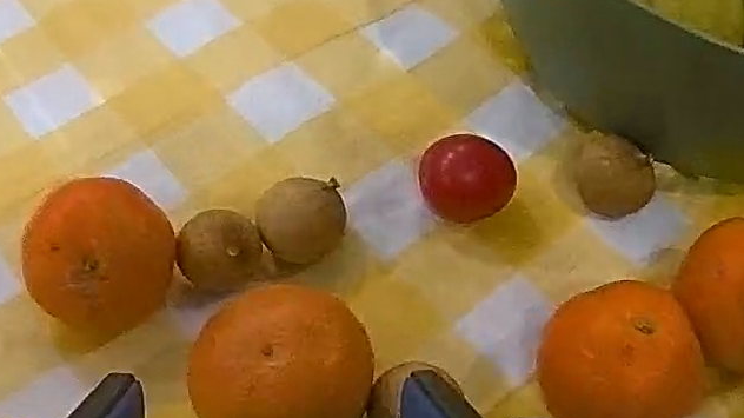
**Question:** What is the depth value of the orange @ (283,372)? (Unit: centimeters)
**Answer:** 20.9 cm

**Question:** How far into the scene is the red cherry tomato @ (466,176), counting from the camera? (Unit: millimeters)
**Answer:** 267 mm

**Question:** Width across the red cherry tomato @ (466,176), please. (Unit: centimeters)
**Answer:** 3.1 cm

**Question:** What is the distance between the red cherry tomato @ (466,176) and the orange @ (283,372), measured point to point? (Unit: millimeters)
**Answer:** 95 mm

